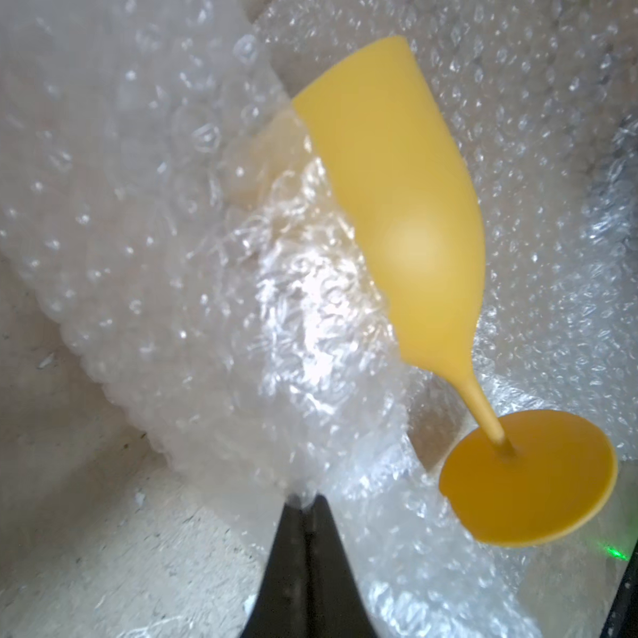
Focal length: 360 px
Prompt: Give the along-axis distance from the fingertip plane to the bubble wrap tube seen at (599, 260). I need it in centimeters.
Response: 9 cm

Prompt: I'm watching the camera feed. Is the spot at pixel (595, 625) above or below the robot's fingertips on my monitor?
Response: Below

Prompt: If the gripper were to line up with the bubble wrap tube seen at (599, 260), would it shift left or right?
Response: Right

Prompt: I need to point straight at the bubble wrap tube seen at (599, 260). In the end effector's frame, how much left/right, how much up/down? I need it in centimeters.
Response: 13 cm right; 4 cm up

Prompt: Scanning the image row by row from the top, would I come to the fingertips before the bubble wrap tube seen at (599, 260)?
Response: No

